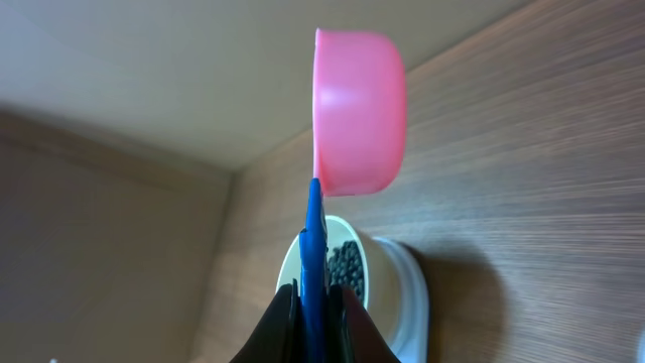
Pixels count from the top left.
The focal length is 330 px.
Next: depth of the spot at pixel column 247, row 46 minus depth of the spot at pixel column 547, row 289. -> 24.4cm.
